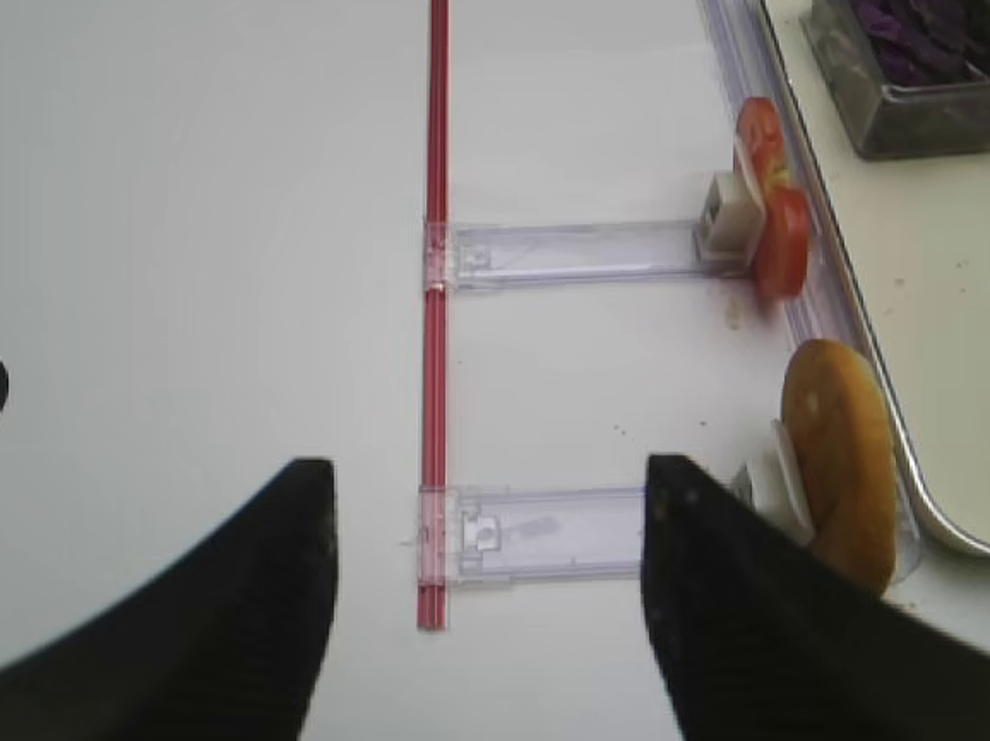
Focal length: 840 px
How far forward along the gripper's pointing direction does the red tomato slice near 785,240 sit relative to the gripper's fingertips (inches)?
About 8.9 in

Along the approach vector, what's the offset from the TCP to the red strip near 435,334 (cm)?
About 25.6 cm

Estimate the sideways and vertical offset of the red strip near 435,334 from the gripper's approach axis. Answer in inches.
0.8 in left, then 3.0 in down

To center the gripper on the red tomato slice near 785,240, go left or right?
Right

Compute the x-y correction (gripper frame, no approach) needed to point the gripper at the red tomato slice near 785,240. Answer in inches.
4.8 in right, then 1.0 in down

